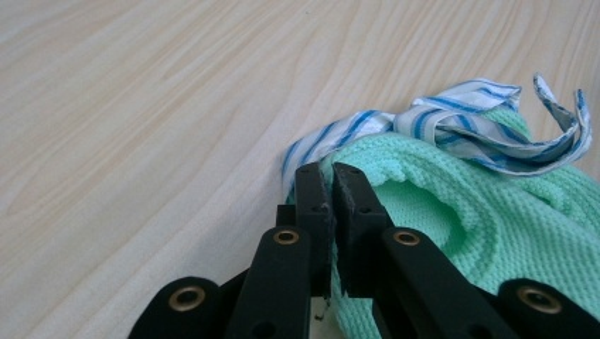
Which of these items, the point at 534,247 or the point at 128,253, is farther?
the point at 128,253

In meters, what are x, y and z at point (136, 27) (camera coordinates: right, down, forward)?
(-0.105, -0.091, 0.195)

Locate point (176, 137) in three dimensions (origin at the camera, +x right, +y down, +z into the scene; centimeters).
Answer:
(-6.6, -1.7, 16.3)

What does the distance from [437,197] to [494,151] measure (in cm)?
2.7

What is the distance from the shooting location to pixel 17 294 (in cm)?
12.8

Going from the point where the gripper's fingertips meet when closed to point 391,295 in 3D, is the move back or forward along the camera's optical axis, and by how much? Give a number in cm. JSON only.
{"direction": "back", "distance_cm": 4.4}

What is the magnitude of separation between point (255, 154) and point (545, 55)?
0.682 ft

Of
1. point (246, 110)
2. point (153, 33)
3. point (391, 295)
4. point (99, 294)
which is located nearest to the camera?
point (391, 295)

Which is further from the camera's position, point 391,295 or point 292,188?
point 292,188

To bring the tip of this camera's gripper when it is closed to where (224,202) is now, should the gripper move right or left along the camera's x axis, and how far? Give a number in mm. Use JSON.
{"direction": "left", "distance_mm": 47}

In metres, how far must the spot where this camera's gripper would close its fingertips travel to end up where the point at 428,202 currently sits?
0.055

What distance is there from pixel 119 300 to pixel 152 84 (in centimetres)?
11.6

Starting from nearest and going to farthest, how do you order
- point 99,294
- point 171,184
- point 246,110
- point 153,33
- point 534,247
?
point 534,247
point 99,294
point 171,184
point 246,110
point 153,33

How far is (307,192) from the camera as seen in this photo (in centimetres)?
9.0

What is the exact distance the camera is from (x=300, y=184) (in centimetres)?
9.5

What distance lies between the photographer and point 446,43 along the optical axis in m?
0.206

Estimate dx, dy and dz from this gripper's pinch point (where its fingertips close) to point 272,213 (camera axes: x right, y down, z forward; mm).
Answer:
(-23, 14, 36)

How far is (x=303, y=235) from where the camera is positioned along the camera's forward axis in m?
0.074

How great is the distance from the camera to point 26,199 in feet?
0.474

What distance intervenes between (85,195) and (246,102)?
0.307 ft

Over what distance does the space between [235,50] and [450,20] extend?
0.152m

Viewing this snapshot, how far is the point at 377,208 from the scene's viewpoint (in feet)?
0.263

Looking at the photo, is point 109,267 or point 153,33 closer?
point 109,267

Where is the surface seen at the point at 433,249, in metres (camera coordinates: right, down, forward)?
(0.030, 0.018, 0.069)

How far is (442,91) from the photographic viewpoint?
18.8cm

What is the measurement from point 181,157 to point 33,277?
0.262 ft

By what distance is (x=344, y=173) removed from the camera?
0.100m
